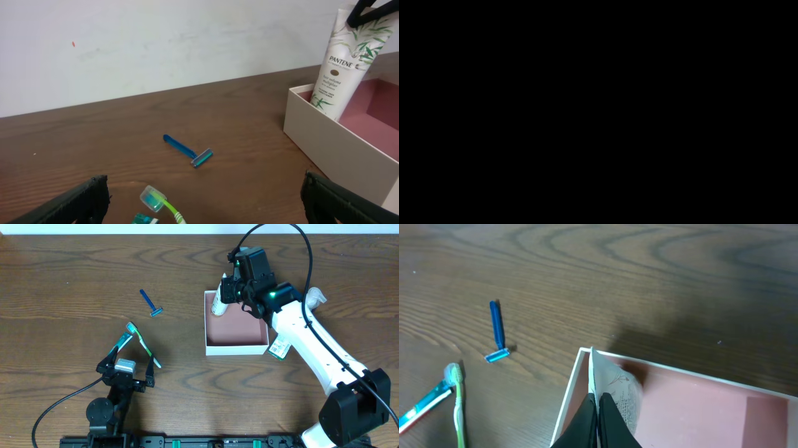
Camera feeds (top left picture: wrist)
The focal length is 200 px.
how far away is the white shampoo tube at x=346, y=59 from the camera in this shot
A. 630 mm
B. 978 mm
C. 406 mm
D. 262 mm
D.

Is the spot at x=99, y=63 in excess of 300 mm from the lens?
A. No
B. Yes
B.

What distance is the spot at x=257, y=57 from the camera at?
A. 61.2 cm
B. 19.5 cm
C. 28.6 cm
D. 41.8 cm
A.

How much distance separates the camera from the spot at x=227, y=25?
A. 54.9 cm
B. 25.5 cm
A.

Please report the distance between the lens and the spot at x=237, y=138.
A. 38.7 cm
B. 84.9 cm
A.

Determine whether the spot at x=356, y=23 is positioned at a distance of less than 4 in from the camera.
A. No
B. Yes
A.

